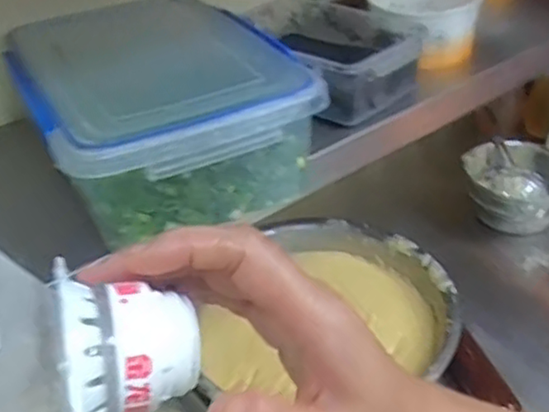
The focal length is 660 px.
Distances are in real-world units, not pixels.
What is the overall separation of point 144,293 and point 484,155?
87.3 centimetres

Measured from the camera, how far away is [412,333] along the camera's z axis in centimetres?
75.3

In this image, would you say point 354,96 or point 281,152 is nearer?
point 281,152

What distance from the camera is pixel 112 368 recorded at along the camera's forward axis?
21.4 cm

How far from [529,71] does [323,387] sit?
3.144ft

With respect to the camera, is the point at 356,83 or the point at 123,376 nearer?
the point at 123,376

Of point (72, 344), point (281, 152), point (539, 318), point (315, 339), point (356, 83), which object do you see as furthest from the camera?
point (539, 318)

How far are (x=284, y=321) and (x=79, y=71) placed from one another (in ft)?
1.29

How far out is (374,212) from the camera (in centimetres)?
111.0

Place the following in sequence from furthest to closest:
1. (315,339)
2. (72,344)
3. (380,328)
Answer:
(380,328) → (315,339) → (72,344)

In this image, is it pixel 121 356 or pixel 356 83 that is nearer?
pixel 121 356

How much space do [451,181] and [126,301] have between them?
3.104 feet

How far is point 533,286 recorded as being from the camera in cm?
89.6

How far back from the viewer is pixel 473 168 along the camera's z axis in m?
1.02

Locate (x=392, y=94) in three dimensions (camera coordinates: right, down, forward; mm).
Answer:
(122, -115, 682)

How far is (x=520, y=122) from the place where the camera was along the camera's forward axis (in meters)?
1.16

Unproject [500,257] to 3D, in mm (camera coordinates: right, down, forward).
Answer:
(321, 73, 928)

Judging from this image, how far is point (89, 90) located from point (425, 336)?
456 mm

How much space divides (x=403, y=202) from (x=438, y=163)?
0.09m

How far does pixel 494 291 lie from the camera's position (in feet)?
2.99

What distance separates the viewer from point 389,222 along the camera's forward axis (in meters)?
1.11

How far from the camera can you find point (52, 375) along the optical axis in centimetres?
20.0

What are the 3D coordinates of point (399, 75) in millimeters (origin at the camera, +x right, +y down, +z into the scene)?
(128, -133, 676)
